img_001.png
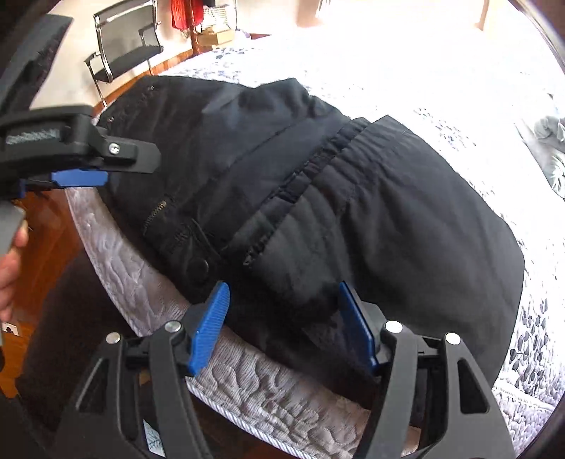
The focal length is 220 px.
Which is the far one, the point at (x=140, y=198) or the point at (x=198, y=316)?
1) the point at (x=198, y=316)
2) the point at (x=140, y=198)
2) the point at (x=140, y=198)
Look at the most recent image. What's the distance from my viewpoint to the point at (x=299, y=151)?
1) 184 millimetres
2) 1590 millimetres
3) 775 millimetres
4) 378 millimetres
1) 184 millimetres
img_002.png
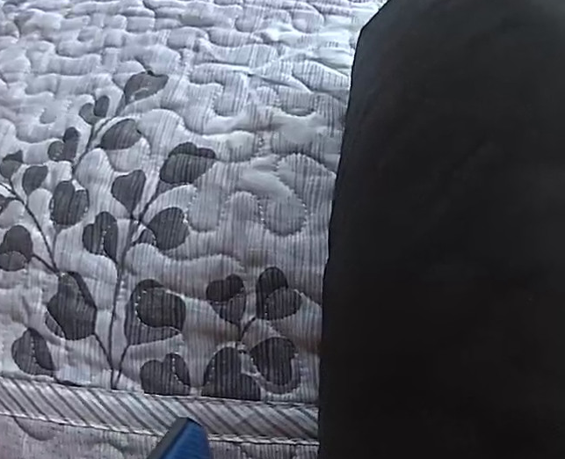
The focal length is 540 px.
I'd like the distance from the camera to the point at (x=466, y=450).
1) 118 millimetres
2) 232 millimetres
1) 118 millimetres
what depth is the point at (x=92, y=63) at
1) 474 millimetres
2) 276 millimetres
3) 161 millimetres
2) 276 millimetres
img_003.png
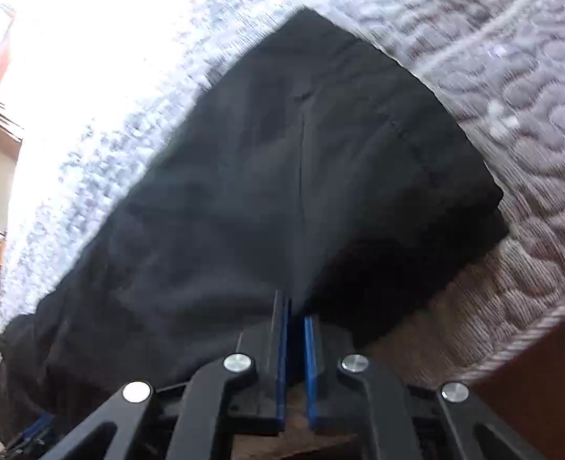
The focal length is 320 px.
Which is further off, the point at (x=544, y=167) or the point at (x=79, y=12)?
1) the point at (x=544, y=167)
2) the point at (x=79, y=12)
2) the point at (x=79, y=12)
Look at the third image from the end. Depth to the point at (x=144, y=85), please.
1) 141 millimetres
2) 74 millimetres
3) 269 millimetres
3) 269 millimetres
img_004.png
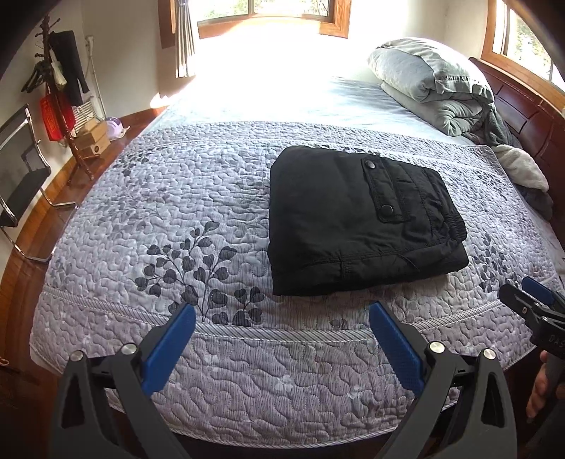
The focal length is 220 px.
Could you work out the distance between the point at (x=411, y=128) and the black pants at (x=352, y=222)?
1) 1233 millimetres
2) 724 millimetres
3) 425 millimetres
2) 724 millimetres
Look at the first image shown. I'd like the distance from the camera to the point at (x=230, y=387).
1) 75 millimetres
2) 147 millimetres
2) 147 millimetres
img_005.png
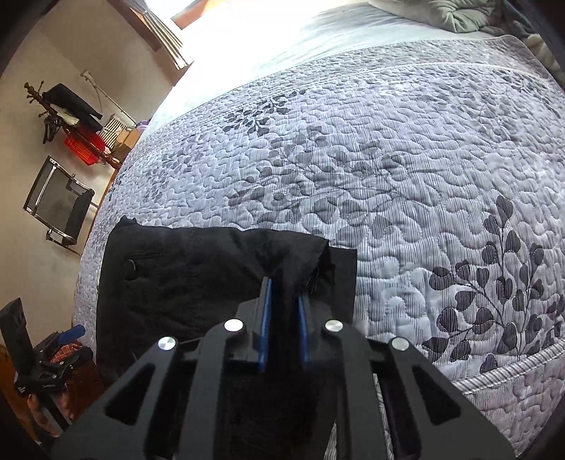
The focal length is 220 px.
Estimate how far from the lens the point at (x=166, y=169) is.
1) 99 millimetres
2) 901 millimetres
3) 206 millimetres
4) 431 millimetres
4) 431 millimetres
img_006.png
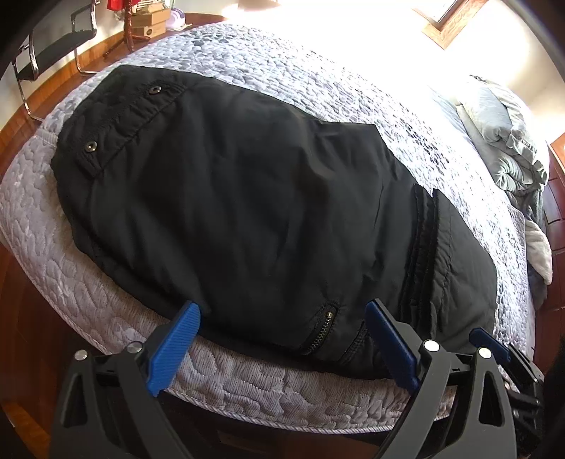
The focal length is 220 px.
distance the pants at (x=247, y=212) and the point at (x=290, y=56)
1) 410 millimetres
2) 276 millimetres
1) 410 millimetres
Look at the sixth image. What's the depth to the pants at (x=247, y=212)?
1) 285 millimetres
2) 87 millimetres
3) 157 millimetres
3) 157 millimetres
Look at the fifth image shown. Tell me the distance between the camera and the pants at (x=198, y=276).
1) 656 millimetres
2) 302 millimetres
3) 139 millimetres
3) 139 millimetres
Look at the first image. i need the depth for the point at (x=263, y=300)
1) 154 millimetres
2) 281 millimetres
1) 154 millimetres
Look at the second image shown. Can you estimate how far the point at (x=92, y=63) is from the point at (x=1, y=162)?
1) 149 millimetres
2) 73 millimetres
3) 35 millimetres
2) 73 millimetres
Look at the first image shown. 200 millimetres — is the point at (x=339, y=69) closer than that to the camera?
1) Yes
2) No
2) No
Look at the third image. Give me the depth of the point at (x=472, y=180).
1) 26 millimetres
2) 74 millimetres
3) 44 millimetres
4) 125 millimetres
4) 125 millimetres
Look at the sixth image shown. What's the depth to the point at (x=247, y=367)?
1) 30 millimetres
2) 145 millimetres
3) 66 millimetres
2) 145 millimetres
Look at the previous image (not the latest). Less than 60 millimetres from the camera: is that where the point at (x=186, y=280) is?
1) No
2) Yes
1) No
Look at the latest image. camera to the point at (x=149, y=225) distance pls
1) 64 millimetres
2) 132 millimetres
2) 132 millimetres
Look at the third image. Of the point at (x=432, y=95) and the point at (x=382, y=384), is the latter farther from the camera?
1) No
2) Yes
1) No
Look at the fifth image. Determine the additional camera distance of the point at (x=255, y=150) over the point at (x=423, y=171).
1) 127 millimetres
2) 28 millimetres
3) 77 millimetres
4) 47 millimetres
1) 127 millimetres
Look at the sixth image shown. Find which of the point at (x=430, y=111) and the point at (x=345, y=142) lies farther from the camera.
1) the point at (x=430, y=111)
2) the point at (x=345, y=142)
1) the point at (x=430, y=111)
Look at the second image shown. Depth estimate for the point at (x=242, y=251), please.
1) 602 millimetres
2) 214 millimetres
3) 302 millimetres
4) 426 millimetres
2) 214 millimetres
